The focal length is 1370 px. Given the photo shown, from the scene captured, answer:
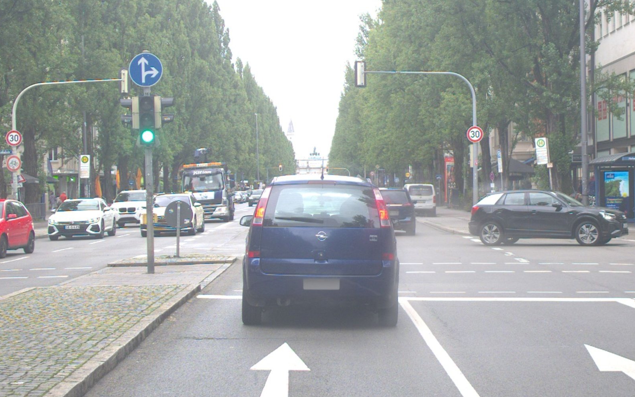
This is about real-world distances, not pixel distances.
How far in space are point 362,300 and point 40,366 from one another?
4141 mm

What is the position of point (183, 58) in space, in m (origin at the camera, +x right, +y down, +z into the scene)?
(-2.36, -2.44, 24.14)

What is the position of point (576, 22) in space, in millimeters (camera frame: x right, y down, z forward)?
(11516, -7762, 60759)

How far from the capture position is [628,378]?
10.9 metres

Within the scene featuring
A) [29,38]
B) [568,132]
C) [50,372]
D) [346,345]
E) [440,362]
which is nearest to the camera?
[50,372]

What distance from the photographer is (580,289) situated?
20.1 metres

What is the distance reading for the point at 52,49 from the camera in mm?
76395

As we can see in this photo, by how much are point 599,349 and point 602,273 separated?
37.6 ft

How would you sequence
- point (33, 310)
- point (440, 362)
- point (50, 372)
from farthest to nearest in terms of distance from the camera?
point (33, 310) > point (440, 362) > point (50, 372)

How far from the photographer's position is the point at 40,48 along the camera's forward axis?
63292 mm

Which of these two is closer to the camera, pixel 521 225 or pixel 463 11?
pixel 521 225

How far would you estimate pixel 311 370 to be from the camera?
444 inches

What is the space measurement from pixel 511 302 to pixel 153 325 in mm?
5972

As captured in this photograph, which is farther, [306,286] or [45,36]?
[45,36]

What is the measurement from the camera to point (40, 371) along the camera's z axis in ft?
33.7

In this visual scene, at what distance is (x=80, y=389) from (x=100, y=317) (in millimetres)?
5152

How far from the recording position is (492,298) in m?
18.5

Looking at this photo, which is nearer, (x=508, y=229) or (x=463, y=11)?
(x=508, y=229)

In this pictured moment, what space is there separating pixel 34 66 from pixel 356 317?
64117mm

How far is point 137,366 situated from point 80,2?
204ft

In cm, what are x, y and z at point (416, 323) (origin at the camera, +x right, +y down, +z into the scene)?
(109, 136, 1504)

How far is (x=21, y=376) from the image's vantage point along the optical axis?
998 centimetres

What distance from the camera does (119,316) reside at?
14.4 metres
